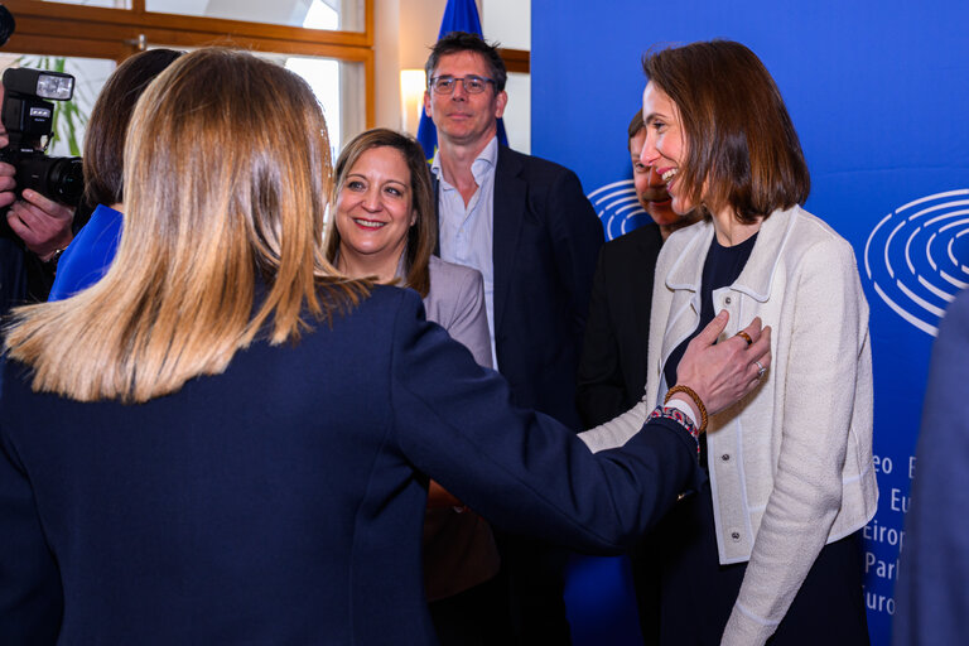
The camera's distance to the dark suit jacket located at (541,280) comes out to 9 feet.
